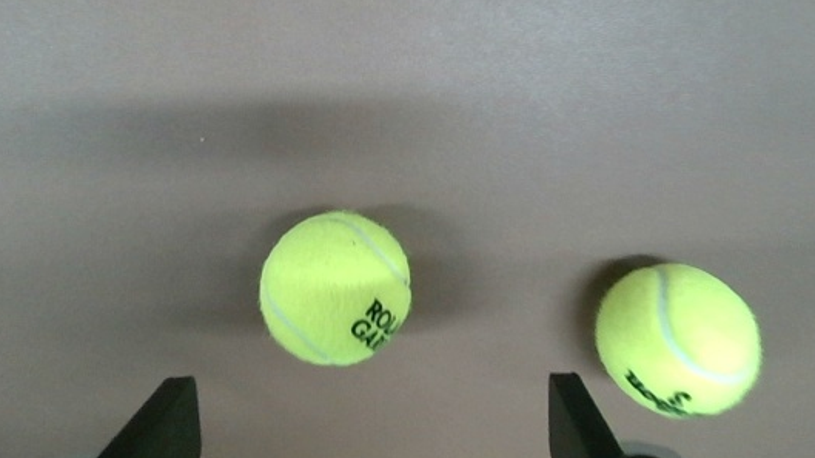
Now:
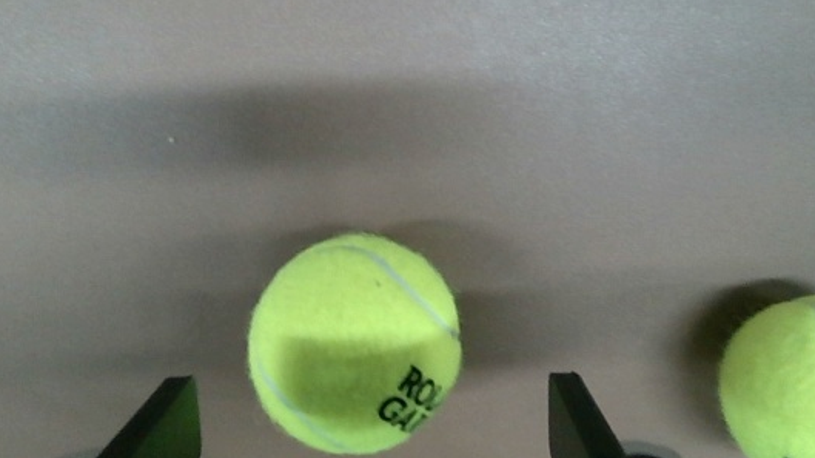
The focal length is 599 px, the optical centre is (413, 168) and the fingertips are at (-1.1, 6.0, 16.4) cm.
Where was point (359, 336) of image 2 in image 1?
[339, 278]
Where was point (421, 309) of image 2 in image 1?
[383, 262]
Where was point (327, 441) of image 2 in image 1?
[314, 351]
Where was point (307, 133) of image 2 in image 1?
[304, 137]
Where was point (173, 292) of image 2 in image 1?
[197, 254]
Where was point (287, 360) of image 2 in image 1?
[288, 293]
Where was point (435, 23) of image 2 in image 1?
[401, 61]
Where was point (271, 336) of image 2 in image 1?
[278, 278]
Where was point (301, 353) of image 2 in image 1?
[298, 289]
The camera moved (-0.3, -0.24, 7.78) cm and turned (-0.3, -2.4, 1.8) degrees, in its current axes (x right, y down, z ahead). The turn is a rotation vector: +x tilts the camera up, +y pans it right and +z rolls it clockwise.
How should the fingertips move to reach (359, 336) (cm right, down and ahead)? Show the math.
Same point in image 1: (339, 278)
Lens distortion: small
Corrected for the turn = (339, 278) rotated by (0.3, 2.4, -1.8) degrees = (368, 276)
Shift in y = 276 - 336 = -60 px
Pixels from centre = 276 - 168 = 108 px
Depth = (focal length · move down - pixels from centre · move ahead) / shift = (599 · (-0.24) - 108 · 7.78) / (-60) = (-143.76 - 840.24) / (-60) = -984 / (-60) = 16.4 cm
Right of the camera = (x - centre x) · depth / focal length = (359 - 413) · 16.4 / 599 = -1.5 cm
Down from the camera = (y - centre y) · depth / focal length = (336 - 168) · 16.4 / 599 = 4.6 cm
Offset = (right, down, depth) - fingertips = (-1.5, 4.6, 16.4) - (-1.1, 6.0, 16.4) = (-0.4, -1.4, 0.0) cm
Would closing now pinch that exact spot? maybe
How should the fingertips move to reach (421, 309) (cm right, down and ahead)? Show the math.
Same point in image 1: (383, 262)
Lens distortion: small
Corrected for the turn = (383, 262) rotated by (0.3, 2.4, -1.8) degrees = (411, 259)
Shift in y = 259 - 309 = -50 px
Pixels from centre = 259 - 168 = 91 px
Depth = (focal length · move down - pixels from centre · move ahead) / shift = (599 · (-0.24) - 91 · 7.78) / (-50) = (-143.76 - 707.98) / (-50) = -851.74 / (-50) = 17.0 cm
Right of the camera = (x - centre x) · depth / focal length = (421 - 413) · 17.0 / 599 = 0.2 cm
Down from the camera = (y - centre y) · depth / focal length = (309 - 168) · 17.0 / 599 = 4.0 cm
Offset = (right, down, depth) - fingertips = (0.2, 4.0, 17.0) - (-1.1, 6.0, 16.4) = (1.3, -2.0, 0.6) cm
Would closing now pinch that exact spot? no
